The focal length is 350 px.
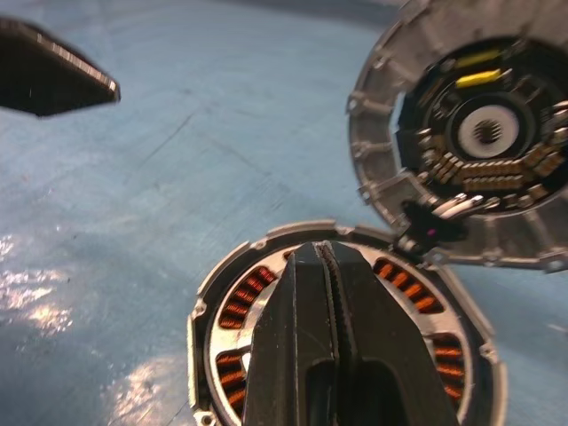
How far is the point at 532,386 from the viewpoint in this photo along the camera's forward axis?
0.133m

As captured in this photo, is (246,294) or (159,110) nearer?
(246,294)

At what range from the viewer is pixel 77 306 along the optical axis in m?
0.147

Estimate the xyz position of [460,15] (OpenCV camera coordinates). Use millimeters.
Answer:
(51, -57, 99)

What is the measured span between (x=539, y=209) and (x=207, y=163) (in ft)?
0.576

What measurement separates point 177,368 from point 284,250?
61 mm

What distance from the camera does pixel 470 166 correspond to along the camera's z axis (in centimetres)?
11.8

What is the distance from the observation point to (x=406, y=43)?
11.1 cm

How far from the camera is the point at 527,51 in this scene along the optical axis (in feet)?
0.318

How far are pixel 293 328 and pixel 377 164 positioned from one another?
0.085 m

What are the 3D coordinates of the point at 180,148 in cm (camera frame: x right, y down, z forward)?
(-6.9, -4.3, 23.5)

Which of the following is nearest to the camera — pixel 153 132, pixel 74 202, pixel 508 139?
pixel 508 139

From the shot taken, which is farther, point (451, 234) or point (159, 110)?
point (159, 110)

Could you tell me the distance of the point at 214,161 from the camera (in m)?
0.224

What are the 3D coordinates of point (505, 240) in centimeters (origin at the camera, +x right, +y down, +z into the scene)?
(7.5, 0.9, 11.6)

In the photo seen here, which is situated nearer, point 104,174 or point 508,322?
point 508,322

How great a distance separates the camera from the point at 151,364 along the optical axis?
13.1cm

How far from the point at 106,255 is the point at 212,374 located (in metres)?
0.095

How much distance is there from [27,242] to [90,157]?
0.073 metres

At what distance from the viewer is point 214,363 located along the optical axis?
0.107 meters

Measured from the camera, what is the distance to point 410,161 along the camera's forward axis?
0.127m

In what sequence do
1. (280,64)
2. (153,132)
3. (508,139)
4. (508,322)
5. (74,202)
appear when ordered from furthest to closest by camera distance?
(280,64)
(153,132)
(74,202)
(508,322)
(508,139)

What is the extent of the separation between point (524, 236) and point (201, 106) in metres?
0.238
